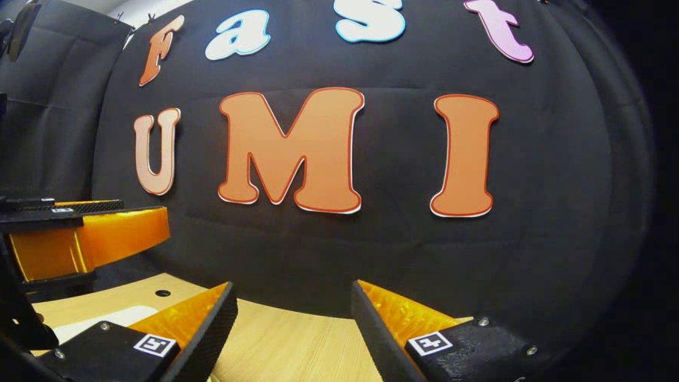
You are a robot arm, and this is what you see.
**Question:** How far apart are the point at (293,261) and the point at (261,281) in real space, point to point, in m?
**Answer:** I get 0.136 meters.

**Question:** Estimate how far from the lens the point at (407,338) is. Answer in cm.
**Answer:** Its depth is about 8.4 centimeters.

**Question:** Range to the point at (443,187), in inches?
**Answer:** About 19.3 inches from the camera.

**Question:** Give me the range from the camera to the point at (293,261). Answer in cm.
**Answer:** About 58.7 centimeters from the camera.

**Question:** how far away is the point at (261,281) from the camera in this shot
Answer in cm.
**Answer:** Maybe 62.1 centimeters.

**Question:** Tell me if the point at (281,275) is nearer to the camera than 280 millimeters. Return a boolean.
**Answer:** False

